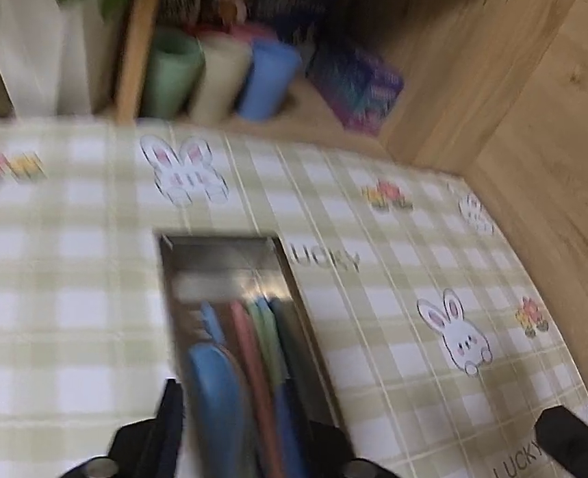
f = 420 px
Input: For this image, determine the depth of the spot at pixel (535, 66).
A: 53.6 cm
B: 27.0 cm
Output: A
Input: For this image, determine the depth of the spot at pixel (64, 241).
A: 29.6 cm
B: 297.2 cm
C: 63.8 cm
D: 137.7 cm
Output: A
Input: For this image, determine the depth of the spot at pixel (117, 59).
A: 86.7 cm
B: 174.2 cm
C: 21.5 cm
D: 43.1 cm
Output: D
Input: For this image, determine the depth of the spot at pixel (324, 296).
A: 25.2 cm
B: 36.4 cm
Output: B
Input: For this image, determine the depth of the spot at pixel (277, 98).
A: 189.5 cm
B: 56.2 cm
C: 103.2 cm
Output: B
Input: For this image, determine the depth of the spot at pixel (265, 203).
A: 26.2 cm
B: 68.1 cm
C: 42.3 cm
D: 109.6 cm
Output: C
